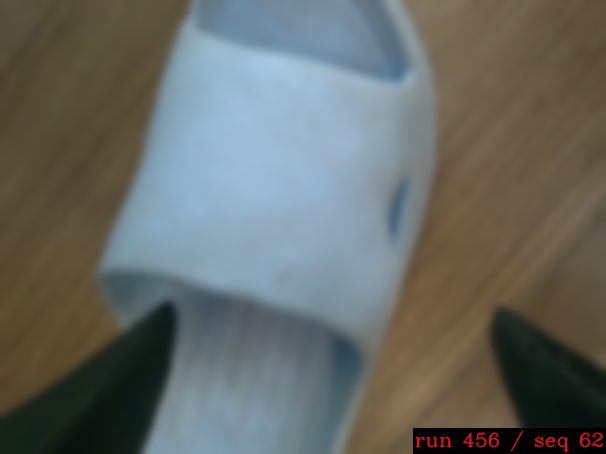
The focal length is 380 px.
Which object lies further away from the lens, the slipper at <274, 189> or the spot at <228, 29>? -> It would be the spot at <228, 29>.
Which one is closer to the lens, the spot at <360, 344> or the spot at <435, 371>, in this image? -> The spot at <360, 344> is in front.
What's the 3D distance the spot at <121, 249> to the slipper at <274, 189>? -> About 41 mm.
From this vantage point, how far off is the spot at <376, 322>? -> That's 106 mm.
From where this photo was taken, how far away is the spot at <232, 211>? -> 91 mm from the camera.
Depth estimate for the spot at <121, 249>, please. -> Roughly 94 mm.
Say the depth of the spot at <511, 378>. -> It's roughly 89 mm from the lens.
